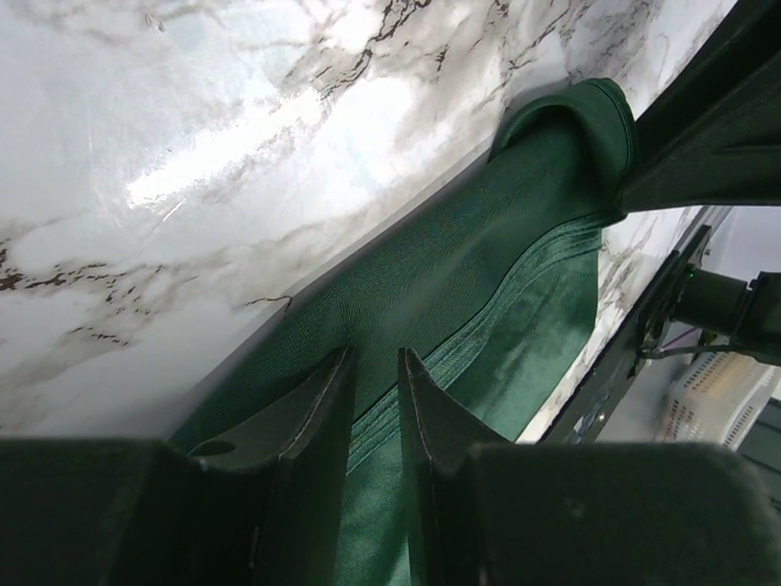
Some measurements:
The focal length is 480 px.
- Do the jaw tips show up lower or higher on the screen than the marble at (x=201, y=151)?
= lower
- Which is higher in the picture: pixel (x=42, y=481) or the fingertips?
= the fingertips
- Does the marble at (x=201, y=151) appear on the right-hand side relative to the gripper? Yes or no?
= no
